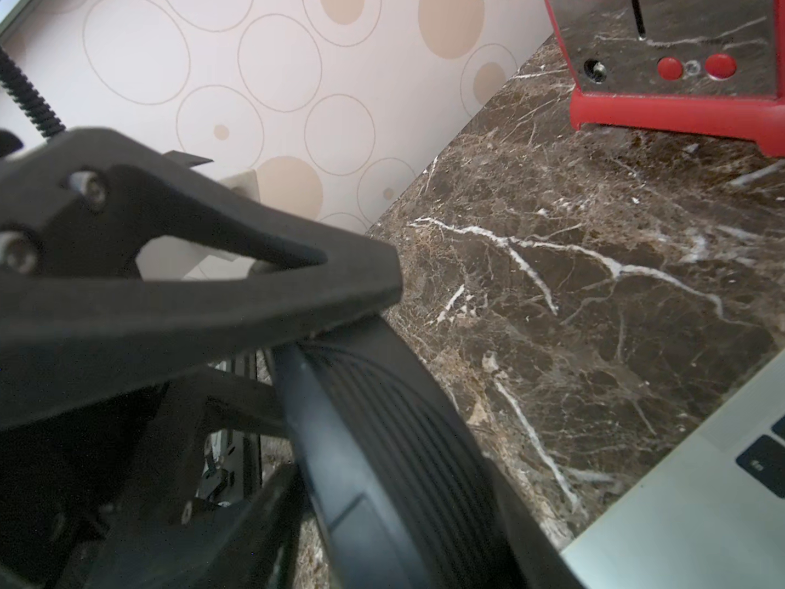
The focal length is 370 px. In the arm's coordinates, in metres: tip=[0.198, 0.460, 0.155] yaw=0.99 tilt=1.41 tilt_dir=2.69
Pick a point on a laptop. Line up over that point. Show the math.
Laptop: at (772, 509)
Where the gripper would land: (387, 478)
Offset right in the picture ≈ 0.084 m
Offset up in the picture ≈ 0.014 m, ignoring height (the point only appears below the landing spot because of the viewpoint)
Picture right, in the arm's axes = (cos(yaw), sin(yaw)) = (cos(0.99), sin(0.99)) = (0.549, 0.836)
Picture up, in the arm's axes = (-sin(yaw), cos(yaw)) = (-0.836, 0.549)
Move = offset right × picture right + offset up × picture up = 0.084 × (0.549, 0.836) + 0.014 × (-0.836, 0.549) = (0.034, 0.078) m
Goal = tip + move = (0.198, 0.460) + (0.034, 0.078) = (0.232, 0.538) m
Distance to move = √(0.034² + 0.078²) = 0.085 m
Lined up before the move (within 0.02 m)? 0.085 ≥ 0.02, so no
